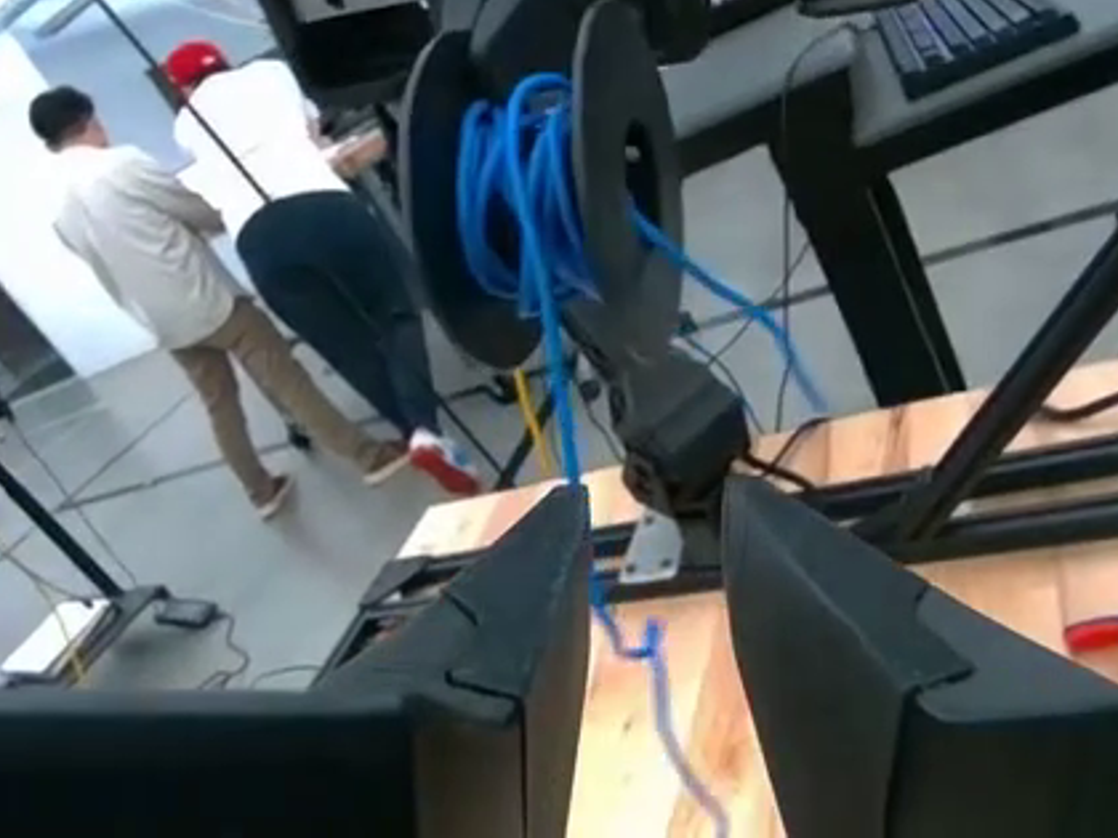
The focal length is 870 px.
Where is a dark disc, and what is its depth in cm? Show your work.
Position in the image: (610, 81)
Endpoints: (625, 357), (629, 6)
Span in the image = sqrt((629 - 625)^2 + (357 - 6)^2) = 351 px
Physical span ≈ 6.6 cm
Depth = focal length * physical span / span in the image = 870 * 6.6 / 351 = 16.4 cm
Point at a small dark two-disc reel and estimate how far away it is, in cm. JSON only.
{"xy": [480, 323], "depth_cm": 16.4}
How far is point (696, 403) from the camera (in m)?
0.594
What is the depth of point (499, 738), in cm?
5.2
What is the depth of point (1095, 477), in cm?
55.0
